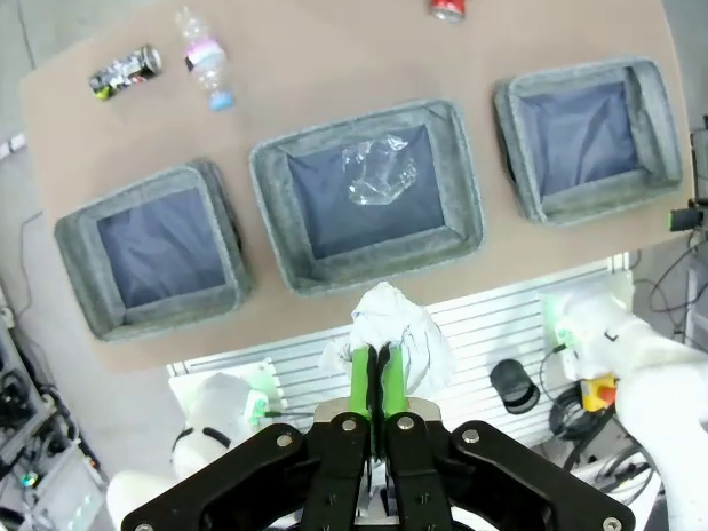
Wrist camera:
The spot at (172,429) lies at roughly 1.75 metres from the camera.
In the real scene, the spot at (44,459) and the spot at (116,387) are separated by 0.73 metres, point to point.
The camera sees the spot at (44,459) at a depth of 1.62 metres.
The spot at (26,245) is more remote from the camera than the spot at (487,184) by 0.91 metres.
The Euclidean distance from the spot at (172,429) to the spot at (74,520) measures 0.94 metres.
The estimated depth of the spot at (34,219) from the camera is 1.48 metres.
